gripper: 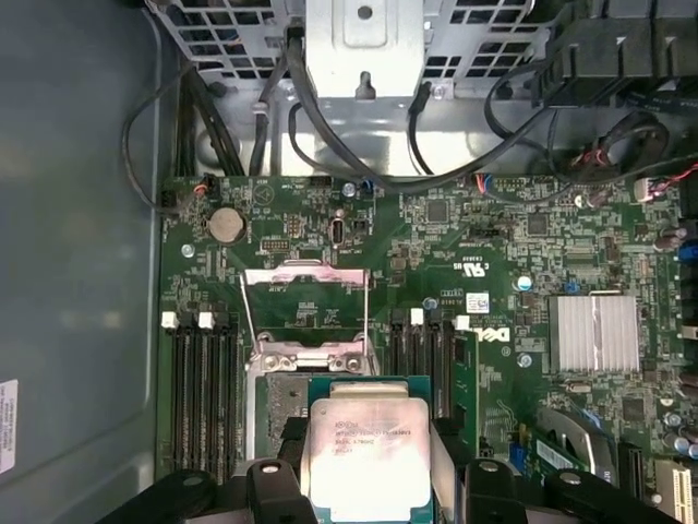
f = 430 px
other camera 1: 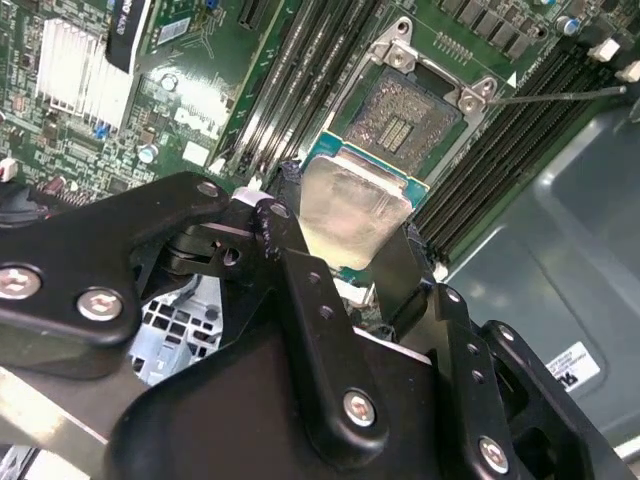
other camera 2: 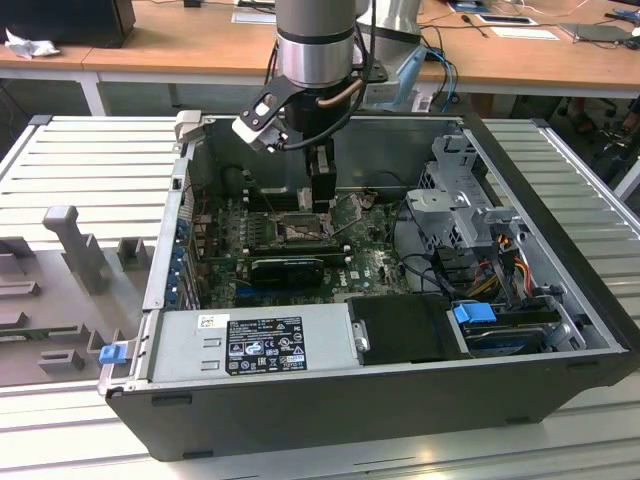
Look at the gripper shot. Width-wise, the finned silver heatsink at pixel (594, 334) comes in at 1.9 inches.
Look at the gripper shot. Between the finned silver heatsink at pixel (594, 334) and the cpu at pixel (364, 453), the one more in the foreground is the cpu.
